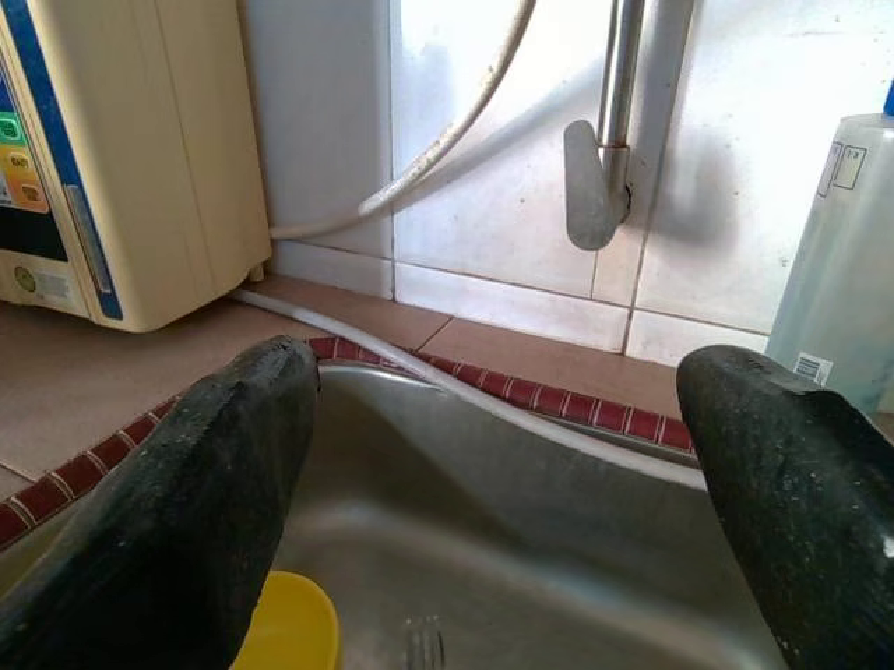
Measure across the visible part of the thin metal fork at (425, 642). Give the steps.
True span: about 2.2 cm
Endpoints: (407, 642), (442, 642)
Span in the image = 442 - 407 = 35 px
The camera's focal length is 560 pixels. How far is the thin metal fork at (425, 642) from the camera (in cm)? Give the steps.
Depth = focal length * true span / span in the image = 560 * 2.2 / 35 = 35.2 cm
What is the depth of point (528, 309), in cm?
42.0
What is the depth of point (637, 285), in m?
0.380
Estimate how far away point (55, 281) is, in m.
0.365
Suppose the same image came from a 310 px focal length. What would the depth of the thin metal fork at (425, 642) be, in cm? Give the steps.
Depth = focal length * true span / span in the image = 310 * 2.2 / 35 = 19.5 cm
